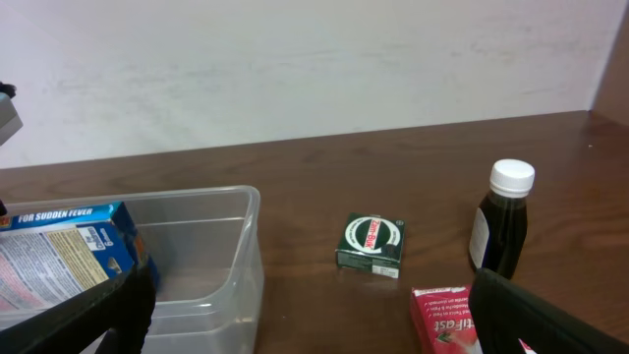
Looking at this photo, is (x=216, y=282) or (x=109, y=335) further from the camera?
(x=216, y=282)

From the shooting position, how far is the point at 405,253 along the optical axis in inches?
13.06

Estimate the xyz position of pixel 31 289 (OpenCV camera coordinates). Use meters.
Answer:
(-0.249, 0.101, 0.281)

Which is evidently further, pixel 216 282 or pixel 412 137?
pixel 412 137

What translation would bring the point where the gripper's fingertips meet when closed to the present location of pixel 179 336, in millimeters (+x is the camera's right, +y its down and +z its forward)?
(-85, 69, 110)

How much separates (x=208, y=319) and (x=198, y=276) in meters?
0.146

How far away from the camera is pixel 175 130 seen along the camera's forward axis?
0.594m

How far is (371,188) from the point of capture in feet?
1.448

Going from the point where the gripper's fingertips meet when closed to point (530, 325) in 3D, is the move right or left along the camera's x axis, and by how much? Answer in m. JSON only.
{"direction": "right", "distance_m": 0.049}

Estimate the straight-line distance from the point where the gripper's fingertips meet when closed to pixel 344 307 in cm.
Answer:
20.8

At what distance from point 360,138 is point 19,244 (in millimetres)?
480

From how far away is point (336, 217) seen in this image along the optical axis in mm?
395

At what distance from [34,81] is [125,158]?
185mm

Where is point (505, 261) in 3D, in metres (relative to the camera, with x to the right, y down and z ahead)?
(0.167, 0.073, 0.272)

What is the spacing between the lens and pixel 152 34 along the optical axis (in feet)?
1.670

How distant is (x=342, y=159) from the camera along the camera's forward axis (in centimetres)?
52.1

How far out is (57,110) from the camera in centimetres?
56.5

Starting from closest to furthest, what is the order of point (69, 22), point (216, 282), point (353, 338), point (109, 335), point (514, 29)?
1. point (109, 335)
2. point (353, 338)
3. point (216, 282)
4. point (69, 22)
5. point (514, 29)

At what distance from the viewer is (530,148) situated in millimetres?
497

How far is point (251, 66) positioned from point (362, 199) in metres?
0.300

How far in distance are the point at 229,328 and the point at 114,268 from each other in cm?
13.4

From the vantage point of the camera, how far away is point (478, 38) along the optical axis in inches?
21.09

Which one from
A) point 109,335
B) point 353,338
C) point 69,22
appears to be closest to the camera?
point 109,335

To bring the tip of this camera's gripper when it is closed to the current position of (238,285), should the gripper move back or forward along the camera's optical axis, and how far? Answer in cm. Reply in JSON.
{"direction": "forward", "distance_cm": 10.7}

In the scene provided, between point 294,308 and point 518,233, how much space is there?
0.661 ft

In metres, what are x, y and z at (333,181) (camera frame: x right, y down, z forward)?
(0.032, 0.008, 0.469)

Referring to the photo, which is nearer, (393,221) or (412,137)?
(393,221)
